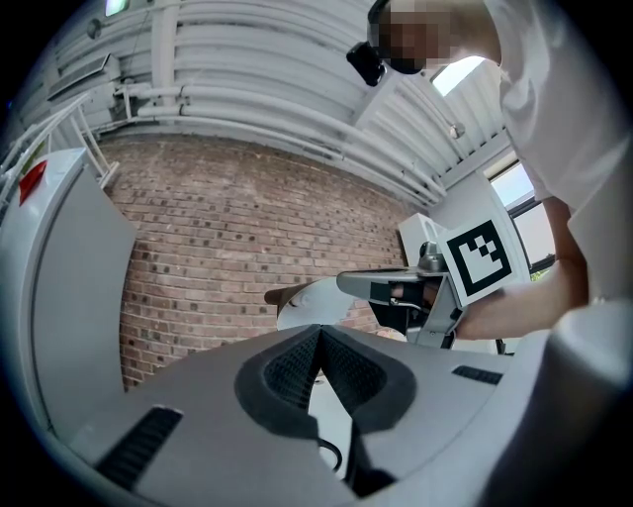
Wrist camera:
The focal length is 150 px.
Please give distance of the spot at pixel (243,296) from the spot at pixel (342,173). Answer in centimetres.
145.7 cm
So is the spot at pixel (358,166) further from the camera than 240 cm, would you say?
Nope
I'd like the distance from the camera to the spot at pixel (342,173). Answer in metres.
1.471 m
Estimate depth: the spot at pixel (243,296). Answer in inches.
28.4 in
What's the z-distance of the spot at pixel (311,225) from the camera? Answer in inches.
41.8 in
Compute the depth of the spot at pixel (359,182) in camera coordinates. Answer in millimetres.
1551 mm
